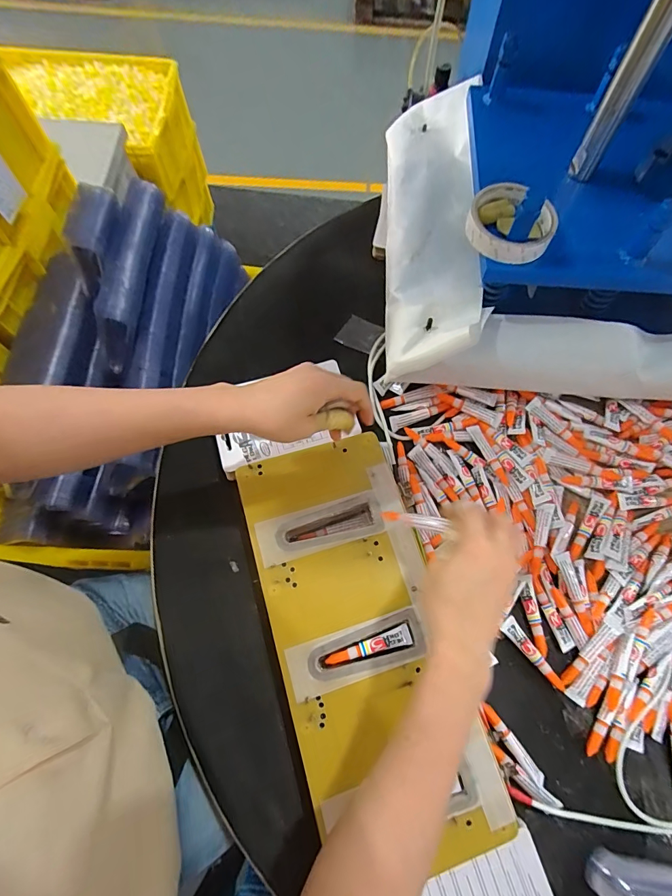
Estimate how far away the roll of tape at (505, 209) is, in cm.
38.8
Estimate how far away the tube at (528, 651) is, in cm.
41.2
